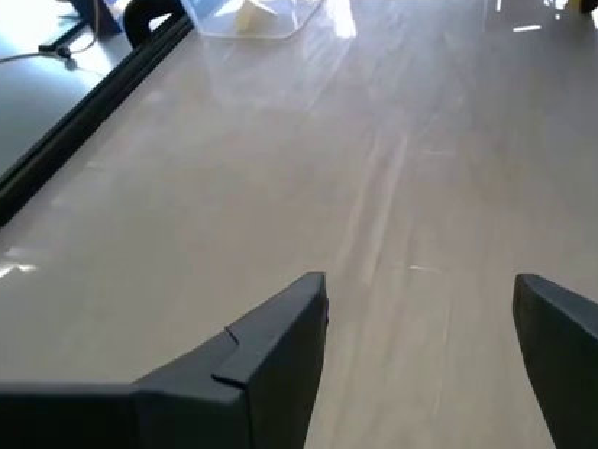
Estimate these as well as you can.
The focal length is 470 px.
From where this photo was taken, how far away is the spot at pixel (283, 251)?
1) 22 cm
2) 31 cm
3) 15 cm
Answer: 2
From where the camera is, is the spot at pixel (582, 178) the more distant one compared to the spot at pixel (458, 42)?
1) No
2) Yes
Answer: 1
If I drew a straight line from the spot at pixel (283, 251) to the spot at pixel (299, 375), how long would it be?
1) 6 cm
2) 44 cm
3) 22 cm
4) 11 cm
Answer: 3
